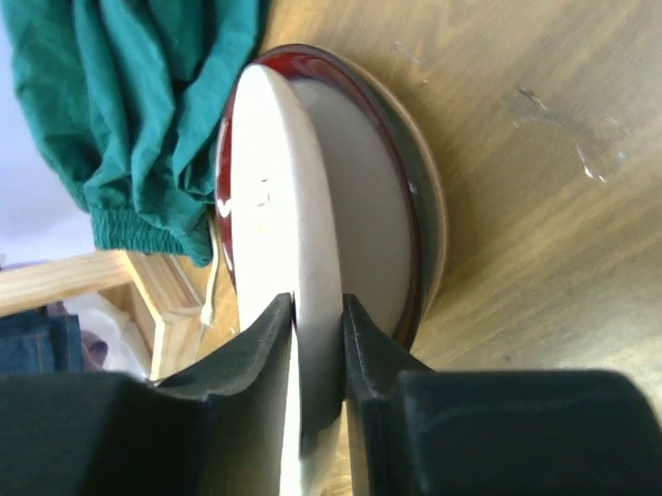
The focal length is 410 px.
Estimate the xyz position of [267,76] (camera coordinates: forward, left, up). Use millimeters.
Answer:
(158, 26, 68)

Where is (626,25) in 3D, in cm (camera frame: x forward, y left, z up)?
(13.8, -10.0, 7.7)

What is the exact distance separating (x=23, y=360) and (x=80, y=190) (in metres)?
0.21

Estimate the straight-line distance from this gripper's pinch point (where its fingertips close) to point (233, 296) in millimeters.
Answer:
281

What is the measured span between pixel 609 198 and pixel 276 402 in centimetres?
14.1

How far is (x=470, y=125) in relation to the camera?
187 millimetres

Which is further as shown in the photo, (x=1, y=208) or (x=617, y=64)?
(x=1, y=208)

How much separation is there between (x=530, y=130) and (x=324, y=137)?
0.286 feet

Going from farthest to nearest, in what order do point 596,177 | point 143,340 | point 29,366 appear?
point 143,340 > point 29,366 > point 596,177

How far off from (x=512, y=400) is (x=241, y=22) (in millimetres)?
310

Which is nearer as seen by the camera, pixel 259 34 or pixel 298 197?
pixel 298 197

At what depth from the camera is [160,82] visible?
0.30 metres

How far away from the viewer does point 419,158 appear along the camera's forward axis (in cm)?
17.0

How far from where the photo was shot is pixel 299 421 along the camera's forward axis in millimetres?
120

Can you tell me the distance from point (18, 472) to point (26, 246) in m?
0.75

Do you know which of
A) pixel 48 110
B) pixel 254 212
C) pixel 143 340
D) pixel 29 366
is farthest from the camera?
pixel 143 340

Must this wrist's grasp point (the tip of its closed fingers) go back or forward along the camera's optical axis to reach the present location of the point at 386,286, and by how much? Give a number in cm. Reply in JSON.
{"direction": "forward", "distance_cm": 2.1}

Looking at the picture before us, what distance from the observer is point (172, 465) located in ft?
0.17

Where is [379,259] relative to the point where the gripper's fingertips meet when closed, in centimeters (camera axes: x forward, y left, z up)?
(2.0, -2.5, 1.6)

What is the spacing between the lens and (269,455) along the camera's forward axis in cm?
10.2

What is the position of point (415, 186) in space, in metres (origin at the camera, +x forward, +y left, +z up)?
(0.166, -0.033, 0.026)

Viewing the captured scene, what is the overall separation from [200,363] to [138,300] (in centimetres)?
65.9

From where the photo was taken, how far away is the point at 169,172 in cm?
35.9

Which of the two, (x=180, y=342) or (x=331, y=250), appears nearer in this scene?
(x=331, y=250)

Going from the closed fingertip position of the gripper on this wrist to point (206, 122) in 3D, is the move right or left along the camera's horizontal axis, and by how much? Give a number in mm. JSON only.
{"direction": "left", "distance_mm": 92}

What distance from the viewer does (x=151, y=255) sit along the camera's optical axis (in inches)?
19.46

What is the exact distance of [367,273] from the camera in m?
0.17
